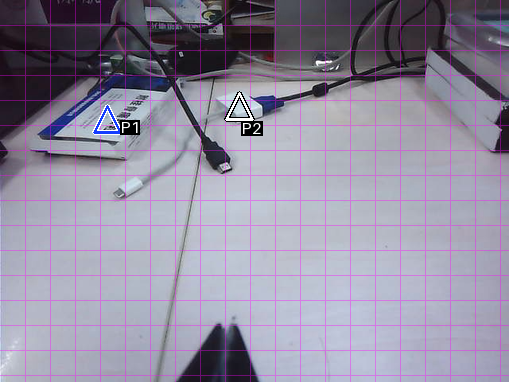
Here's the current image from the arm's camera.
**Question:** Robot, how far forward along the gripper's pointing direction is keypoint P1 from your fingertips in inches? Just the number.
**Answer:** 13.0

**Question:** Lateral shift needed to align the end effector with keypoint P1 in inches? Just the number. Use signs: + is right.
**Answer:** -6.6

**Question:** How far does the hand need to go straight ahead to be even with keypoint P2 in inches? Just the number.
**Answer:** 15.3

